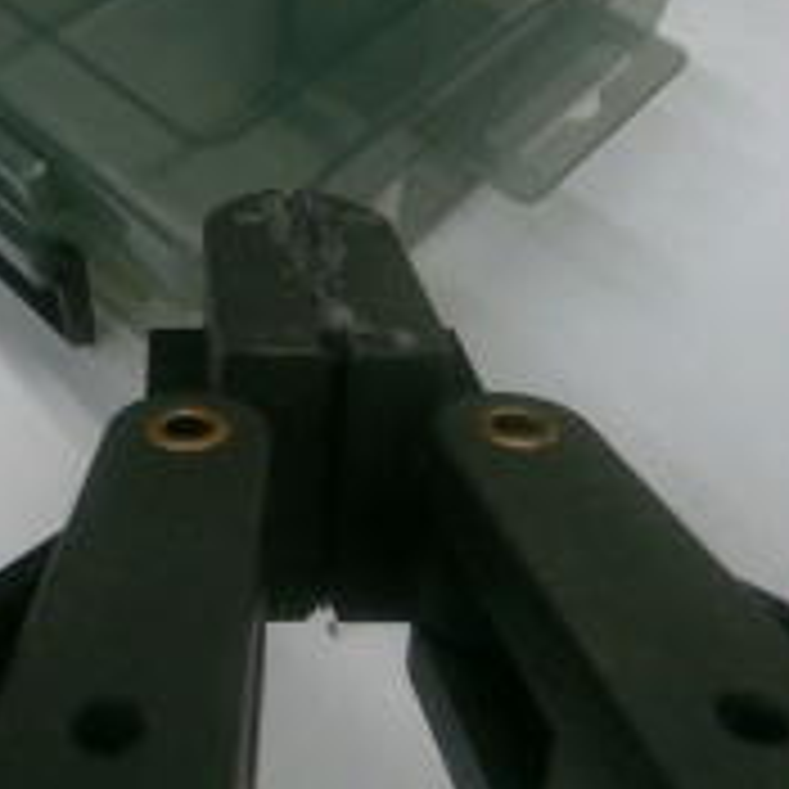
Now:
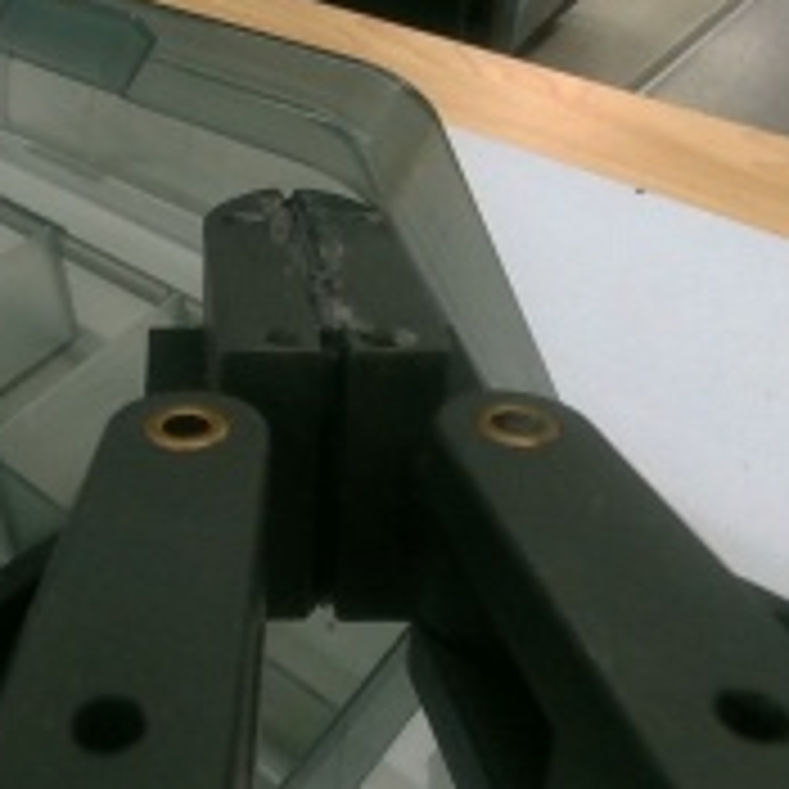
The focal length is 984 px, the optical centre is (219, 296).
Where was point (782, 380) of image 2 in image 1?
out of view
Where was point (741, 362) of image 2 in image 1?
out of view
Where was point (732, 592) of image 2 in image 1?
on the gripper
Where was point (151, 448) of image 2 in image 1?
on the gripper
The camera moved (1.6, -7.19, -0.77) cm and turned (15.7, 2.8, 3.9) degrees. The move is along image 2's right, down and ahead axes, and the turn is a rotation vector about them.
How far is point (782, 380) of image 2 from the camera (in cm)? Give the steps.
Same point in image 1: out of view, so can't triangulate
Depth ≈ 27.0 cm
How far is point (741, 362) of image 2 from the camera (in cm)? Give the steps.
Same point in image 1: out of view, so can't triangulate
Depth ≈ 27.6 cm
